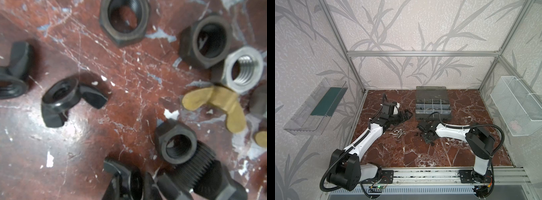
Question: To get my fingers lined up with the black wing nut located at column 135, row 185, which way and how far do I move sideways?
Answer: right by 0.5 cm

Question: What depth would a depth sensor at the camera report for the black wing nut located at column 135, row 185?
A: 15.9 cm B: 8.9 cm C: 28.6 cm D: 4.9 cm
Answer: B

